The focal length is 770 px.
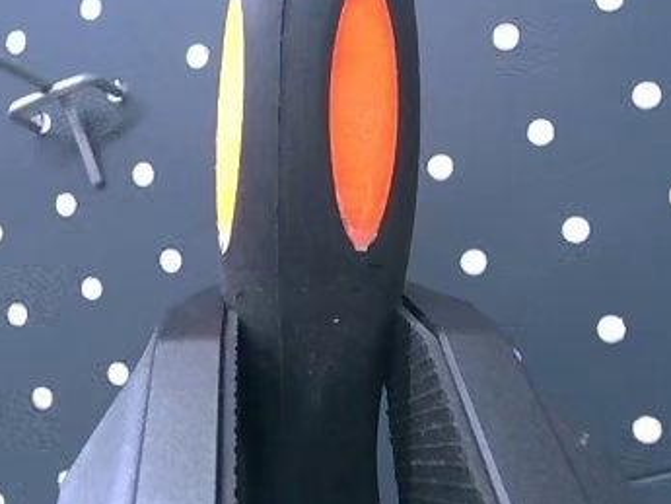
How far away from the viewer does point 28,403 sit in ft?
0.670

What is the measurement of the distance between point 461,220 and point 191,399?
126 millimetres

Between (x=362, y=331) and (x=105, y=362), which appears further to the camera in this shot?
(x=105, y=362)

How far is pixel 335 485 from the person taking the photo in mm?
85

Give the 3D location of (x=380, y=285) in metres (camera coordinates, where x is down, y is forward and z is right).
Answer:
(0.004, 0.086, 0.005)

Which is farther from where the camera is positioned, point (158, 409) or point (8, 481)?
point (8, 481)

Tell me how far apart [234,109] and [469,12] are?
0.116 m

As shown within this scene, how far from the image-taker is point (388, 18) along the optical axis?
0.280 ft

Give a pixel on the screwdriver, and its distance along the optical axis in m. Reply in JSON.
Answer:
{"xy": [310, 213], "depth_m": 0.082}

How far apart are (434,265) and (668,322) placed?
5.2 centimetres

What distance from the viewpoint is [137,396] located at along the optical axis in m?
0.072

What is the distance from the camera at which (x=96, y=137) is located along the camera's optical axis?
203mm

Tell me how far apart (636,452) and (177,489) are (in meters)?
0.146

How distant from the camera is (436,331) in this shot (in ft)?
0.267

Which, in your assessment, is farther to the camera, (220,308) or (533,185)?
(533,185)

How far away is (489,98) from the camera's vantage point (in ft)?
0.611

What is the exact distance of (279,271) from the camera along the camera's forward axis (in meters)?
0.083

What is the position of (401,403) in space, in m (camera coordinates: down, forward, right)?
(0.017, 0.086, 0.007)
